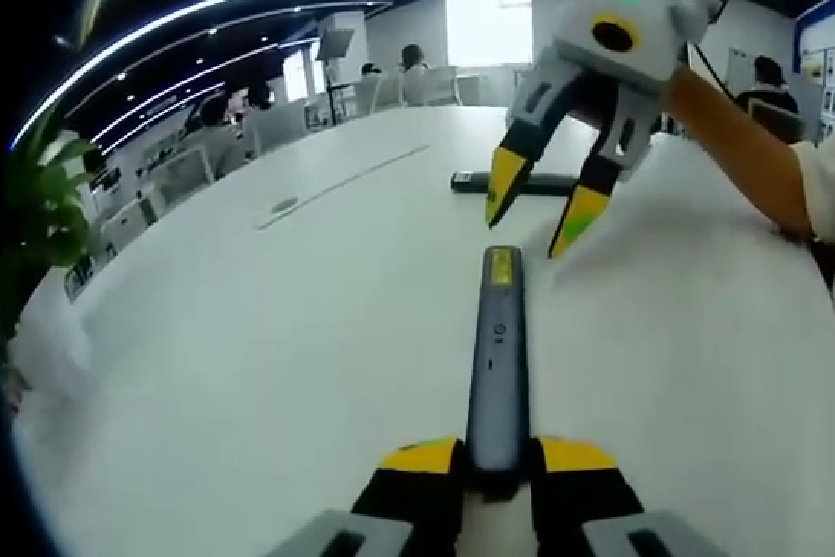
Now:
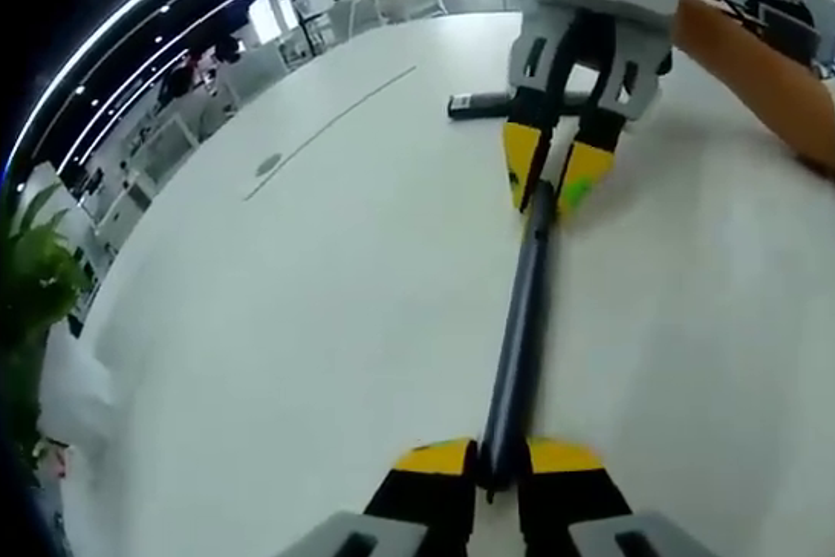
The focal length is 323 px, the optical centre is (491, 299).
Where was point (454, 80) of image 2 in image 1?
[462, 161]
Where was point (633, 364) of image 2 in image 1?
[609, 393]
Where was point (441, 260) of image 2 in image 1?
[433, 299]
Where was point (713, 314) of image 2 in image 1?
[686, 353]
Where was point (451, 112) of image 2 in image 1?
[454, 184]
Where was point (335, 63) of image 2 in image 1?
[353, 133]
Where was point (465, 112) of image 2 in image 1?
[466, 185]
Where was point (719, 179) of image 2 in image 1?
[692, 248]
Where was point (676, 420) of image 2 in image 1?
[655, 443]
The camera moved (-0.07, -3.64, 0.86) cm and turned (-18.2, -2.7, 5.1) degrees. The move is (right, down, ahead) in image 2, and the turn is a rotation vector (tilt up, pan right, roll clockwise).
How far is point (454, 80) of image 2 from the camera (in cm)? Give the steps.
Same point in image 1: (462, 161)
Lens distortion: too large to triangulate
Depth ≈ 31.6 cm
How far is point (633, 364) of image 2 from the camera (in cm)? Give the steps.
Same point in image 1: (609, 393)
Lens distortion: too large to triangulate
Depth ≈ 13.4 cm
